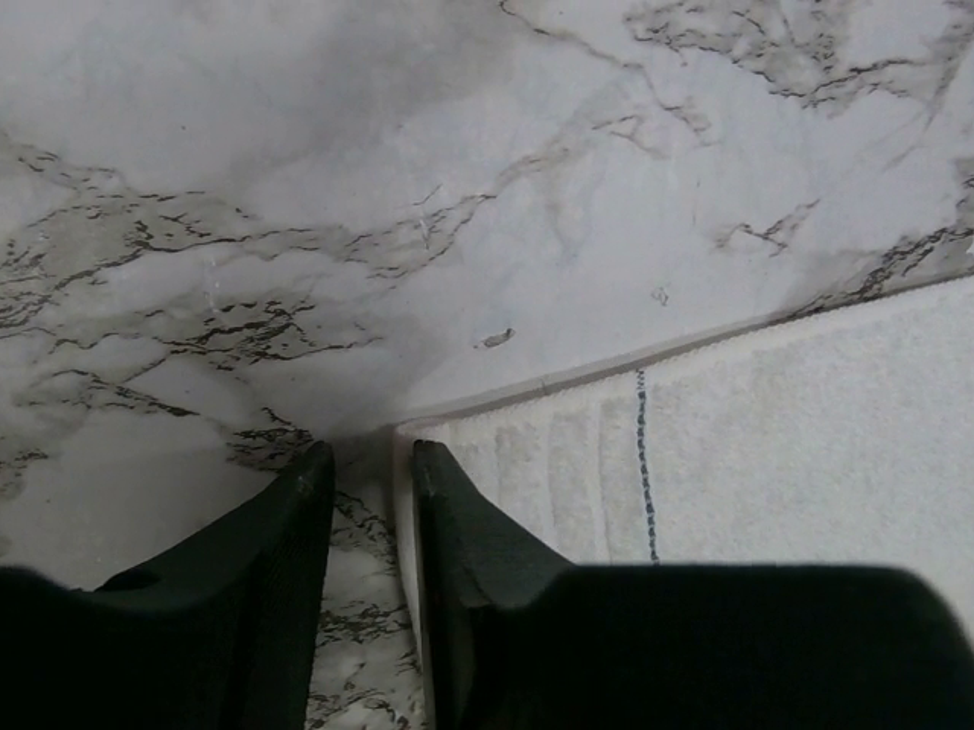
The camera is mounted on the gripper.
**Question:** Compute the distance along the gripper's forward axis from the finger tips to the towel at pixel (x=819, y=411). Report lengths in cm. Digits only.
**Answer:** 3.3

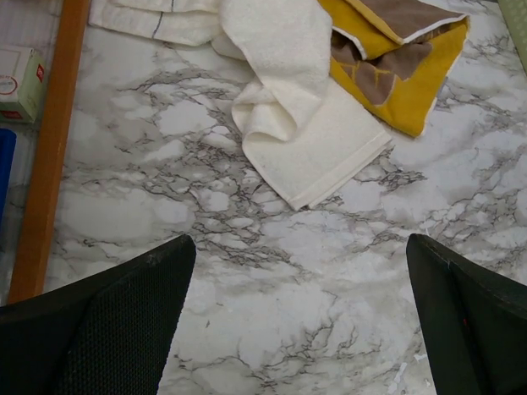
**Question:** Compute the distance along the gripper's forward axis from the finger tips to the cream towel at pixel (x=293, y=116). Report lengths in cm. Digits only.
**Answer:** 24.2

